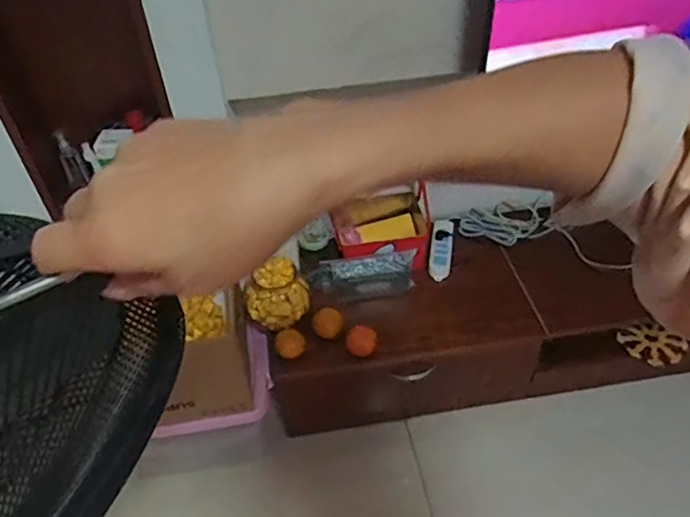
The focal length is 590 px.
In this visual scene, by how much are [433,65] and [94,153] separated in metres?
0.737

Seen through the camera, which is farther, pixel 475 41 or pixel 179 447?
pixel 179 447

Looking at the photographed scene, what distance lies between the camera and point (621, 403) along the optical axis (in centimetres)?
134.9

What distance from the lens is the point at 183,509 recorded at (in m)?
1.347

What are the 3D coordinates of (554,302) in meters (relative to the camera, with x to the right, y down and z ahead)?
(0.486, 0.104, 1.372)

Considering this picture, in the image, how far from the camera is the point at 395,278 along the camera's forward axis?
139.8 centimetres

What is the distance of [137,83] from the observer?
3.625 ft

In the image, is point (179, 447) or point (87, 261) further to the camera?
point (179, 447)

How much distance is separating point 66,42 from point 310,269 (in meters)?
0.707

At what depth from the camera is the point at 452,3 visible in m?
1.086

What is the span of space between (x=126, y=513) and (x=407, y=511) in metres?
0.649

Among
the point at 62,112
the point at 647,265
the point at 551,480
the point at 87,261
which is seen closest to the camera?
the point at 87,261

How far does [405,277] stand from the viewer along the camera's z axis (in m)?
1.418

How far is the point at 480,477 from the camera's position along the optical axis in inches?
55.76

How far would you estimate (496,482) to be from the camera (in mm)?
1404

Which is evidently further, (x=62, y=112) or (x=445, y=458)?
(x=445, y=458)

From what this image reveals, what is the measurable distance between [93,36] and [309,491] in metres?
1.112

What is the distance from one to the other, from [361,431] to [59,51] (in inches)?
42.74

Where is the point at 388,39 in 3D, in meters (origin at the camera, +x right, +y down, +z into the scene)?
(0.090, -0.455, 1.218)

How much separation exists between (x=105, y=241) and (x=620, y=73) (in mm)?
213

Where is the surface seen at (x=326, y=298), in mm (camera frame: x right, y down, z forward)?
(-47, 100, 1463)

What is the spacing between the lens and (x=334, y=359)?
1.315 metres

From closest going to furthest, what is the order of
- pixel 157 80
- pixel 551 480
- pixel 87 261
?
pixel 87 261 < pixel 157 80 < pixel 551 480
